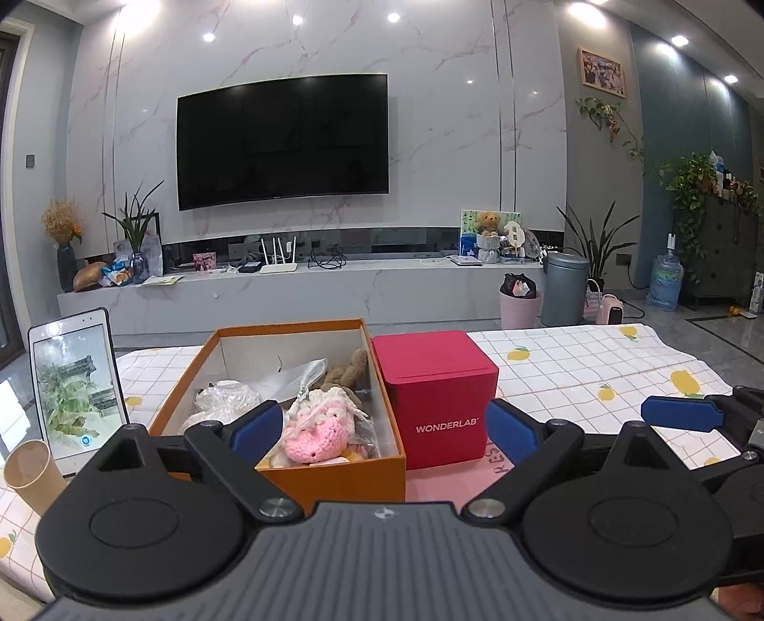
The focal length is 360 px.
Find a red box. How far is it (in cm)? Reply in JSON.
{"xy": [447, 428], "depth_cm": 35.7}
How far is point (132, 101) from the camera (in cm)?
149.4
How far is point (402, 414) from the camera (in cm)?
34.0
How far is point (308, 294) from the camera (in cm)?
178.8
